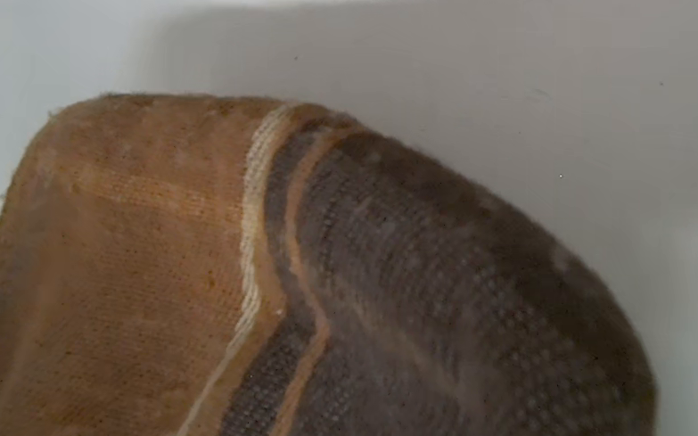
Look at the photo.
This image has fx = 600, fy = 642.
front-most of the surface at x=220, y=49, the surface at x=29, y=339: surface at x=29, y=339
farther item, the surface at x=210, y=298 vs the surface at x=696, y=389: surface at x=210, y=298
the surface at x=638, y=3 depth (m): 0.14
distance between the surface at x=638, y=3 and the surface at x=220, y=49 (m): 0.18
